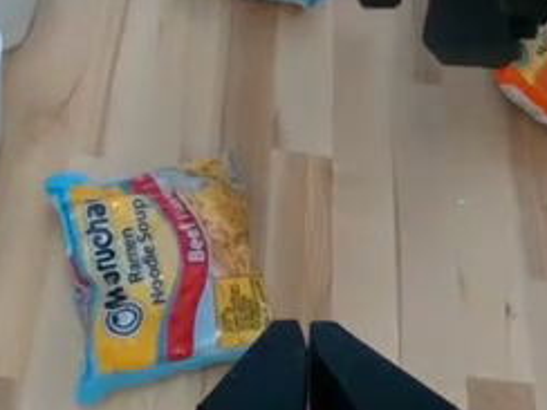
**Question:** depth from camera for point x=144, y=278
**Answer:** 39.6 centimetres.

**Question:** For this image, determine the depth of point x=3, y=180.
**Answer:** 44.6 centimetres.

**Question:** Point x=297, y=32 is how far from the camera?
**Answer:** 56.2 centimetres.

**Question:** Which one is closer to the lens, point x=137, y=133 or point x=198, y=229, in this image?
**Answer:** Point x=198, y=229.

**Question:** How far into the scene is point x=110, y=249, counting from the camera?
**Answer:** 40.7 centimetres.

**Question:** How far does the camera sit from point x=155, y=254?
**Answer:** 40.7 centimetres.

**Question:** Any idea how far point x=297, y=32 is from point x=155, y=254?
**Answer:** 23.8 centimetres.

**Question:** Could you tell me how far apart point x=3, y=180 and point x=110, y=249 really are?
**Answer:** 9.6 centimetres.

